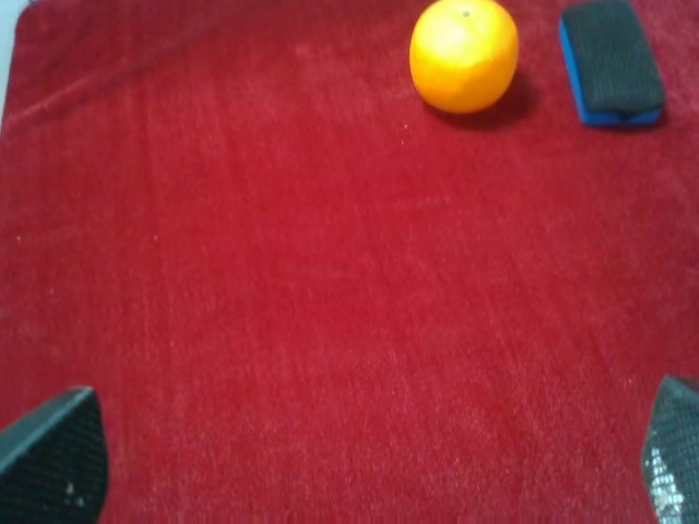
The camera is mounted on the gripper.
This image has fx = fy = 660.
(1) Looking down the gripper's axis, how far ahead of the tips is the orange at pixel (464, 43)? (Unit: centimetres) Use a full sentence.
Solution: Measured along the approach axis, the fingertips are short of the orange at pixel (464, 43) by 35.3 centimetres.
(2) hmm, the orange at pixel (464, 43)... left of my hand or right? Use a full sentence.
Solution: Relative to the gripper, the orange at pixel (464, 43) is on the right.
